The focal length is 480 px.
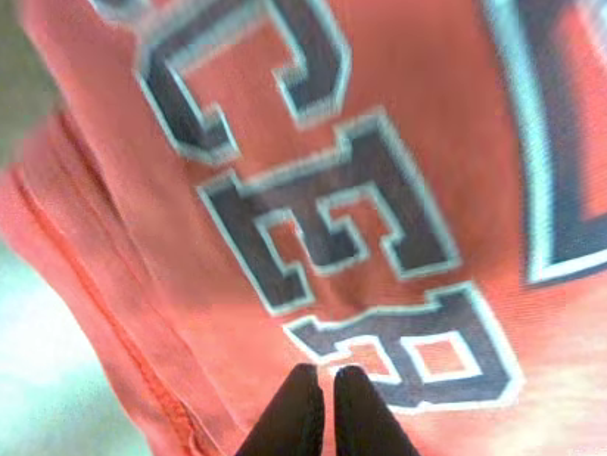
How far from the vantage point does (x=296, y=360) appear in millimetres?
132

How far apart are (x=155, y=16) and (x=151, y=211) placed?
0.159 feet

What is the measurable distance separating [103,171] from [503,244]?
104 millimetres

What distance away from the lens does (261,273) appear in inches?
4.77

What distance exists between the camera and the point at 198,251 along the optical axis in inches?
4.98

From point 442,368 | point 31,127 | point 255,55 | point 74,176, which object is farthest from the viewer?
point 31,127

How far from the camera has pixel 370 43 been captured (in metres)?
0.087

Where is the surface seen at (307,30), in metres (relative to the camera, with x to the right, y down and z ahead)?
(0.001, -0.037, 0.089)

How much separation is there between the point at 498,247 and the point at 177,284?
0.085m

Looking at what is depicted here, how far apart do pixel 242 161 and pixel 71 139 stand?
6.1 cm

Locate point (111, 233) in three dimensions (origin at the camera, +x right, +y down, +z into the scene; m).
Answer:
(-0.056, 0.002, 0.143)

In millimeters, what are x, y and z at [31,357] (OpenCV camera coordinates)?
(-147, 70, 267)

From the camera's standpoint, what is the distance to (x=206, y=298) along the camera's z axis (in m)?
0.133

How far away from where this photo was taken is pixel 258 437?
65 millimetres

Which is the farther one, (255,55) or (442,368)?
(442,368)

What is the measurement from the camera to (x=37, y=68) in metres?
0.217

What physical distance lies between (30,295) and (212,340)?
164mm

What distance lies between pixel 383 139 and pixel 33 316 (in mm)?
236

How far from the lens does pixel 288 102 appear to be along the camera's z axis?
0.097m

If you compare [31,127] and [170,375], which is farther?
[31,127]

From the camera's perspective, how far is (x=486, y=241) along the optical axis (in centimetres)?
10.2

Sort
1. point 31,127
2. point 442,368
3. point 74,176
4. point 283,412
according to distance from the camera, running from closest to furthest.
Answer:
point 283,412 < point 442,368 < point 74,176 < point 31,127

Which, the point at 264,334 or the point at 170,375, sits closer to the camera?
the point at 264,334
